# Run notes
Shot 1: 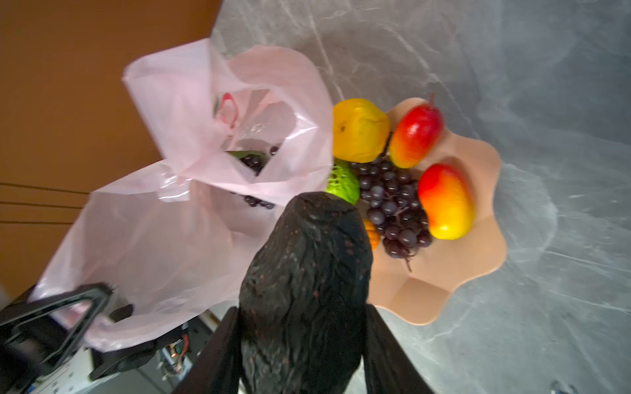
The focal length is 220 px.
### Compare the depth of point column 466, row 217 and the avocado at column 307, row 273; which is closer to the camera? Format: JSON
{"estimate": "avocado at column 307, row 273"}

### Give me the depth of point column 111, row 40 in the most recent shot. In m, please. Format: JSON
{"estimate_m": 0.483}

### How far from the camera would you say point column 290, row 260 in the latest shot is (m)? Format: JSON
{"estimate_m": 0.078}

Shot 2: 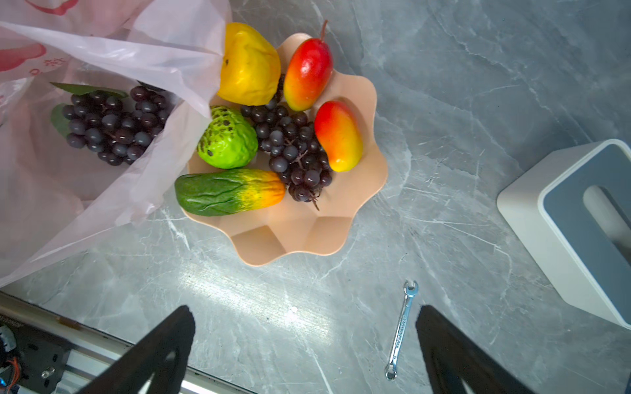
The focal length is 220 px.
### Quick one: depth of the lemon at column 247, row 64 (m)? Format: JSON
{"estimate_m": 0.204}

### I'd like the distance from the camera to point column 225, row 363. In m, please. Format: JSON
{"estimate_m": 0.316}

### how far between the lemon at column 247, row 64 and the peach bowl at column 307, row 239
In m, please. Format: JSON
{"estimate_m": 0.187}

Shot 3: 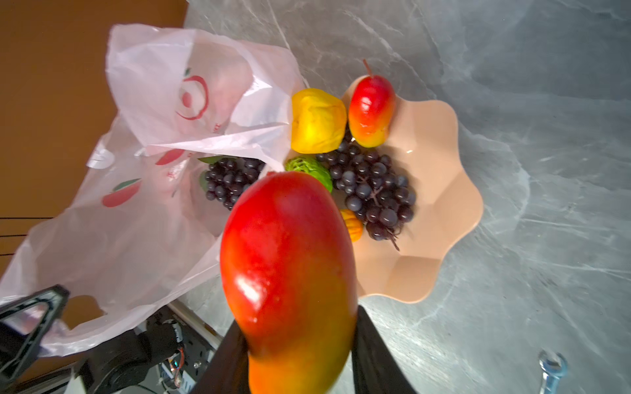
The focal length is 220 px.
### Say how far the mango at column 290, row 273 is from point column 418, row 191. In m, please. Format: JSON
{"estimate_m": 0.249}

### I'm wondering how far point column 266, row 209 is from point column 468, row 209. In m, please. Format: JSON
{"estimate_m": 0.217}

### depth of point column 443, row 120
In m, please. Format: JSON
{"estimate_m": 0.226}

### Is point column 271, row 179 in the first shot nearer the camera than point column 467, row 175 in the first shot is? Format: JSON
{"estimate": true}

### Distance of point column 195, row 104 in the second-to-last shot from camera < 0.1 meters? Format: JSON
{"estimate": false}

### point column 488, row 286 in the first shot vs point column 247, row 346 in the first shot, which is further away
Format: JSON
{"estimate": "point column 488, row 286 in the first shot"}

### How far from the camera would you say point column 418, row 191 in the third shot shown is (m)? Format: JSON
{"estimate_m": 0.271}

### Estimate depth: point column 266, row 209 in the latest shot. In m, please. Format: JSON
{"estimate_m": 0.073}

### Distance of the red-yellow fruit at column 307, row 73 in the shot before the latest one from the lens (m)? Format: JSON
{"estimate_m": 0.234}

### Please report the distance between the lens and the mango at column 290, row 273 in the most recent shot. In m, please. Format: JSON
{"estimate_m": 0.067}

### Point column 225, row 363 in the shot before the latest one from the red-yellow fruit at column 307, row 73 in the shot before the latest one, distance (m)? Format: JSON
{"estimate_m": 0.376}

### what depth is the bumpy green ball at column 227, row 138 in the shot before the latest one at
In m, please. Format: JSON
{"estimate_m": 0.236}

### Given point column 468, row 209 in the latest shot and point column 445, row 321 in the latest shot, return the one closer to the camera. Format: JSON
{"estimate": "point column 468, row 209 in the latest shot"}

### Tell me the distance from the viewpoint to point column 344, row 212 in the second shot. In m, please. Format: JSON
{"estimate_m": 0.272}

